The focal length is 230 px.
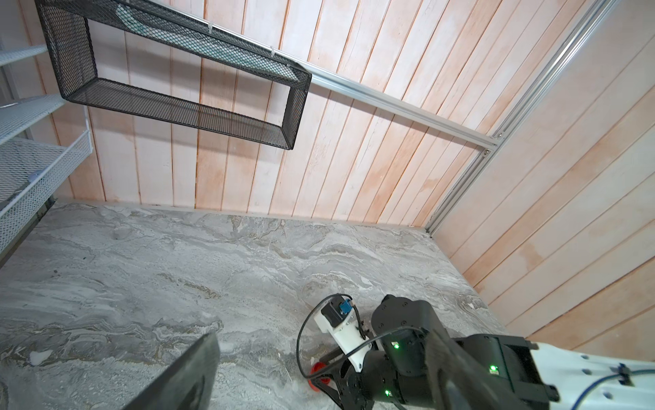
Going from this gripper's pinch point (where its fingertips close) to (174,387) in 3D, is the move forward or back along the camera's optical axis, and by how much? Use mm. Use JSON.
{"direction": "back", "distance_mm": 30}

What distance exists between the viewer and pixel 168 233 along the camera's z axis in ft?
1.683

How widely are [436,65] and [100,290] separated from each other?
0.823 m

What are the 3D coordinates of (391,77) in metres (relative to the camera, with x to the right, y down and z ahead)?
(0.170, -0.301, 0.558)

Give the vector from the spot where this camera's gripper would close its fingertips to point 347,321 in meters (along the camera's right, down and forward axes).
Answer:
(0.034, 0.092, 0.216)

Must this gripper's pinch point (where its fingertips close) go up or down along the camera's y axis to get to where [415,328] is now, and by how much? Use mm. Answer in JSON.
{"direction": "down", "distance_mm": 65}

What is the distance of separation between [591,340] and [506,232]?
11.44 inches

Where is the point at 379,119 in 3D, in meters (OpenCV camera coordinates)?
(0.155, -0.225, 0.613)

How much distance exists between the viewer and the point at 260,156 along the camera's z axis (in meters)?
0.578

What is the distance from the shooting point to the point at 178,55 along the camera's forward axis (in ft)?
1.375

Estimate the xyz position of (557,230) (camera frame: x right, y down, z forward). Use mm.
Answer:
(638, 53, 617)

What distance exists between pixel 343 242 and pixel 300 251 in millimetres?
146

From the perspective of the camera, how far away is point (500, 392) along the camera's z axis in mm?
64

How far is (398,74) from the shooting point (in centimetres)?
55.8

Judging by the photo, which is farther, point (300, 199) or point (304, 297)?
point (300, 199)

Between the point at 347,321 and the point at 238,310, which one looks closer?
the point at 347,321

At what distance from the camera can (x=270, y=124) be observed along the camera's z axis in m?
0.480

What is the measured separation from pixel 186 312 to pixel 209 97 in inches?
15.48

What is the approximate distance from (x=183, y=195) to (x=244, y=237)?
179 mm

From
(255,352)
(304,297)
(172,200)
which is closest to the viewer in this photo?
(255,352)

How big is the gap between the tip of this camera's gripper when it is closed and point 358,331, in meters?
0.250

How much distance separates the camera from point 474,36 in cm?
54.8

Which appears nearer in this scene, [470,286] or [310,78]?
[310,78]

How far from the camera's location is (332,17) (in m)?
0.458

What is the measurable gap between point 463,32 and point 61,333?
0.924 m

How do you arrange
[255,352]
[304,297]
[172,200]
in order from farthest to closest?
1. [172,200]
2. [304,297]
3. [255,352]

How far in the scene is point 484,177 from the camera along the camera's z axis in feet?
2.571
